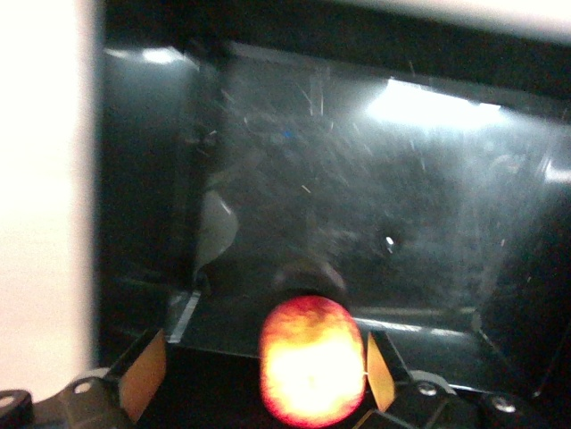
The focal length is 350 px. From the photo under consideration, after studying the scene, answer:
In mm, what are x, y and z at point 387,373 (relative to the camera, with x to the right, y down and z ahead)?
(34, 54, 119)

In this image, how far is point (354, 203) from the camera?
234mm

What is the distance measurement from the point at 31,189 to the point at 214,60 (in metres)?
0.157

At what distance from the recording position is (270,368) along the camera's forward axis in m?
0.202

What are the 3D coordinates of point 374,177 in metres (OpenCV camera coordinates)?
(0.057, -0.027, 0.229)

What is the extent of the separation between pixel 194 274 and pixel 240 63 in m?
0.147

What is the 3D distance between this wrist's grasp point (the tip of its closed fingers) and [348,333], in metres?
0.066

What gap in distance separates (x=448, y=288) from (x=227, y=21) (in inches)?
8.79

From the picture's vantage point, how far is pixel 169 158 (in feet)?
0.692

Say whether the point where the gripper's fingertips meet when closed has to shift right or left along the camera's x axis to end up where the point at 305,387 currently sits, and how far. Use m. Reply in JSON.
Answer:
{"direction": "right", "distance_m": 0.020}

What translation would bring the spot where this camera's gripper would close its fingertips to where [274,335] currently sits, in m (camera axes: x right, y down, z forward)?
(0.002, 0.010, 0.048)

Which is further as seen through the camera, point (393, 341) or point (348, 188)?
point (393, 341)

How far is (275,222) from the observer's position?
239 mm

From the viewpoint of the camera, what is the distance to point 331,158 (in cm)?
22.6

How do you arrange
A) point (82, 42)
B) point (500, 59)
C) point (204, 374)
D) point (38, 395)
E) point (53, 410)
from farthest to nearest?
point (38, 395) → point (204, 374) → point (82, 42) → point (500, 59) → point (53, 410)

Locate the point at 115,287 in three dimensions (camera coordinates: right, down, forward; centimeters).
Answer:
(-8.7, 3.5, 17.3)

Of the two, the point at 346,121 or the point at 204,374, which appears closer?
the point at 346,121

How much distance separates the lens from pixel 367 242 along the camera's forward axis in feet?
0.793

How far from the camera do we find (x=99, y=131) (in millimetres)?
138

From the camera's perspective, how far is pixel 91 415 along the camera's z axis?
88 mm

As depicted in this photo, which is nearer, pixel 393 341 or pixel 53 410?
pixel 53 410

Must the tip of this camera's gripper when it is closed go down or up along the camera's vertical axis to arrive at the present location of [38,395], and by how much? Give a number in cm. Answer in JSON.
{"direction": "down", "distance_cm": 8.6}

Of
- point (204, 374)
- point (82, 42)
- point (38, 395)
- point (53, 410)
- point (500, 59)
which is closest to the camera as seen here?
point (53, 410)

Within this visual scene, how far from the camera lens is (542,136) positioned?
219 mm

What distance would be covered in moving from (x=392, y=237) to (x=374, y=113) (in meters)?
0.084

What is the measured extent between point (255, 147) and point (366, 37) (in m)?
0.093

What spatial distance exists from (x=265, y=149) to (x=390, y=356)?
14.7 cm
